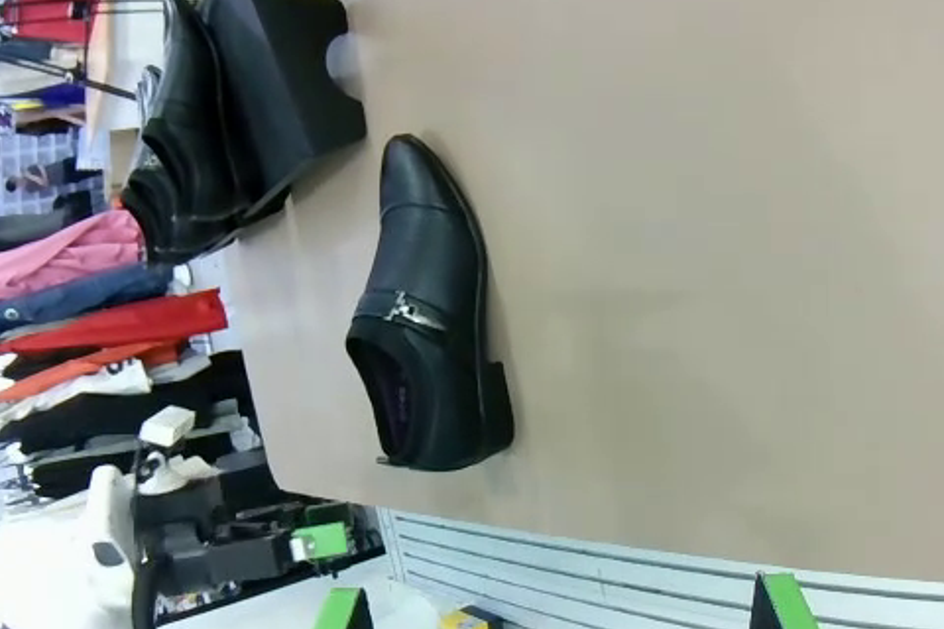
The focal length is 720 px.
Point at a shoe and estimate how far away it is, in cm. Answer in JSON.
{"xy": [421, 321], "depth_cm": 51.4}
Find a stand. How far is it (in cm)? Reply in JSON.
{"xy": [284, 56], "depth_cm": 58.5}
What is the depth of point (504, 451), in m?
0.579
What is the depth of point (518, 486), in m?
0.578
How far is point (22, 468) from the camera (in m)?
1.681
